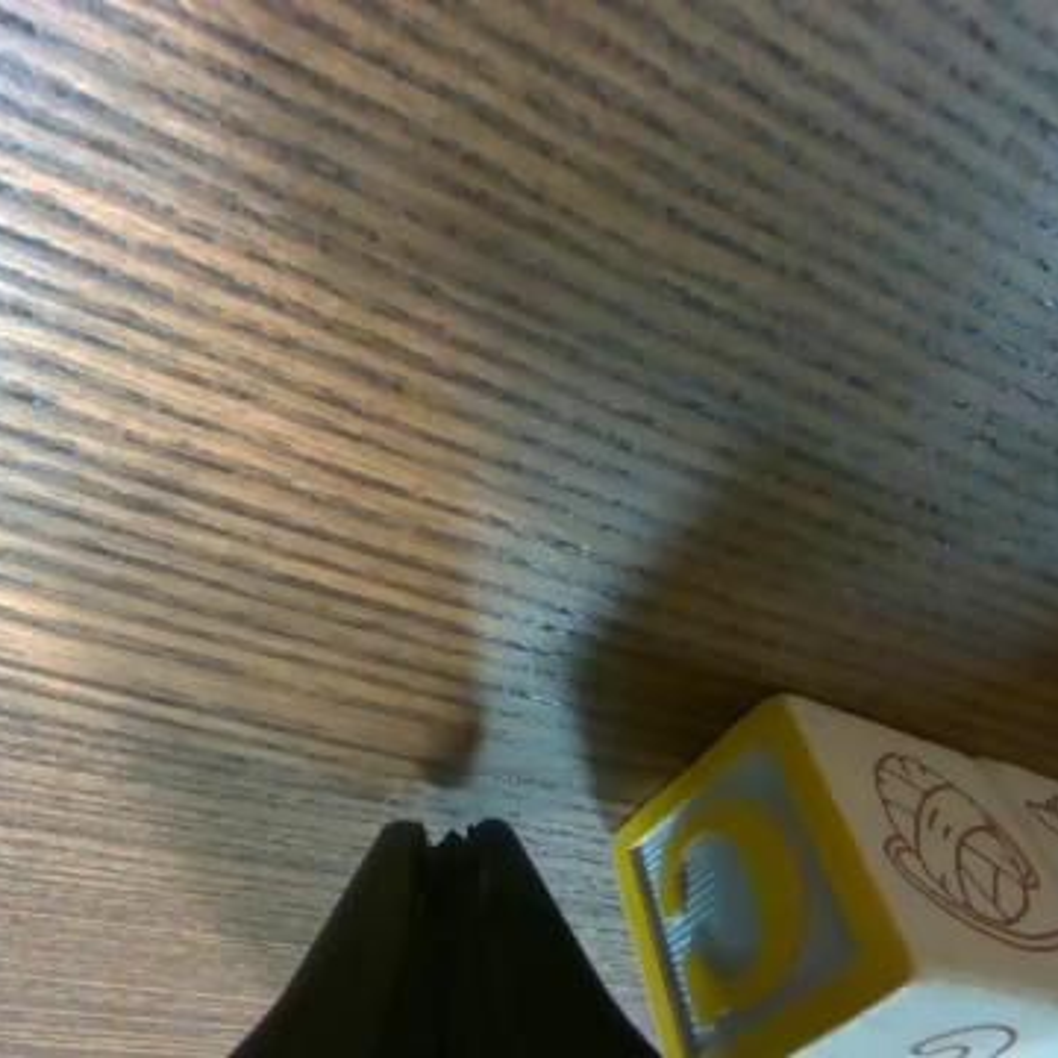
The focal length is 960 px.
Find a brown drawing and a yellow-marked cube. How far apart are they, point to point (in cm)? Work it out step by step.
Brown drawing: at (956, 853), depth ≈ 8.8 cm
Yellow-marked cube: at (856, 927), depth ≈ 7.9 cm
Gap across the image ≈ 1.4 cm
Depth gap = 8.8 - 7.9 = 0.9 cm
Total distance = √(gap across the image² + depth gap²) = √(1.4² + 0.9²) = 1.7 cm
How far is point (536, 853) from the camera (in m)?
0.114
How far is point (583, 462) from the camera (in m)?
0.078
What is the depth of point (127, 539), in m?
0.078
